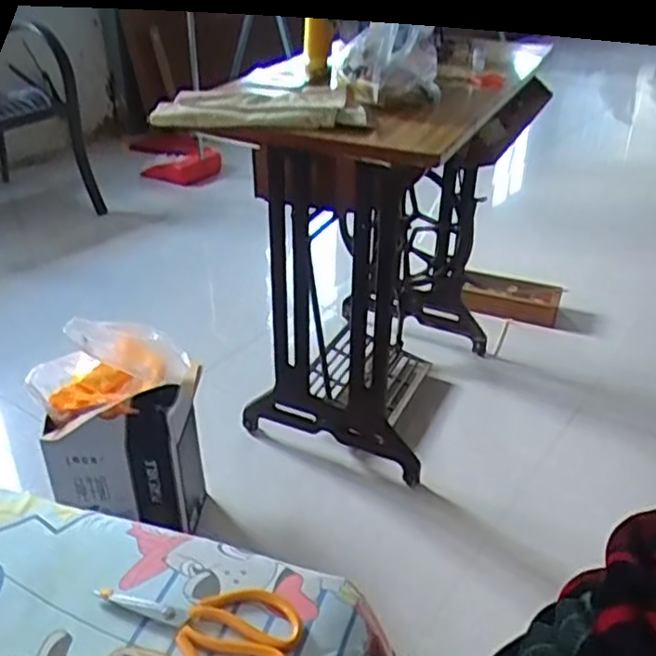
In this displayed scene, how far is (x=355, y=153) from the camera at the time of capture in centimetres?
94.3

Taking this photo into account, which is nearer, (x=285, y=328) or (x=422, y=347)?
(x=285, y=328)

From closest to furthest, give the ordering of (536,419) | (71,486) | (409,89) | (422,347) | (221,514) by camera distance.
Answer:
1. (409,89)
2. (71,486)
3. (221,514)
4. (536,419)
5. (422,347)

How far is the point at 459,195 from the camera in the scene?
157.9cm

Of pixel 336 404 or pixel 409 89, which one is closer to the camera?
pixel 409 89

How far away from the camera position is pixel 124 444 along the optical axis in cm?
117.7

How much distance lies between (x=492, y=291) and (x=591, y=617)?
163.0cm

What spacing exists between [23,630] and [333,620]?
0.283 meters

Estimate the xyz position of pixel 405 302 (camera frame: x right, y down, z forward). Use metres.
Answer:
(0.194, -0.064, 1.758)

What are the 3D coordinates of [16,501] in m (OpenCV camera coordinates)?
(-0.345, 0.192, 0.776)

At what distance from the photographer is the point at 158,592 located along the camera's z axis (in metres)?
0.674

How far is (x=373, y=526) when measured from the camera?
1.301m

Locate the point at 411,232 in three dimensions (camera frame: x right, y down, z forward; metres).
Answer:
(0.195, -0.223, 1.642)

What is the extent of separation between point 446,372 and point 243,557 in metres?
1.071

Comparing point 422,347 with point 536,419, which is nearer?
point 536,419

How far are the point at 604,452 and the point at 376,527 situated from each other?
1.849 feet

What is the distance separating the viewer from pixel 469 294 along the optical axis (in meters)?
1.901

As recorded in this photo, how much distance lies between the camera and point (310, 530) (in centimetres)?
132.6

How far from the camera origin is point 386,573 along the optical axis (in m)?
1.234

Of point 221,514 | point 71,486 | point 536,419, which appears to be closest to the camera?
point 71,486

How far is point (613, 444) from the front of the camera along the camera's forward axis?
1536 mm

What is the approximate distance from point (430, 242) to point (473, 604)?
0.797 m

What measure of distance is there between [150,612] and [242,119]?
0.623 m
